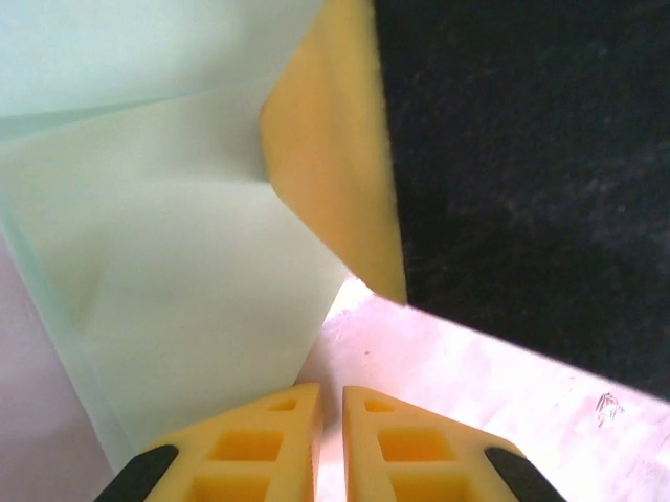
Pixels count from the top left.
The image puts point x=404, y=187 at a depth of 3.8cm.
The real-world distance between point x=245, y=232 and point x=404, y=187 is approximately 4.6cm.
Measured from the camera, point x=239, y=351 is 8.3cm away.
The camera is separated from point x=38, y=340 by 6.6cm.
The camera sees point x=255, y=24 at a depth of 7.1cm.
The distance between the lens and point x=275, y=147 is 6.8cm.
The camera's distance to point x=221, y=380 comes out to 8.2cm.
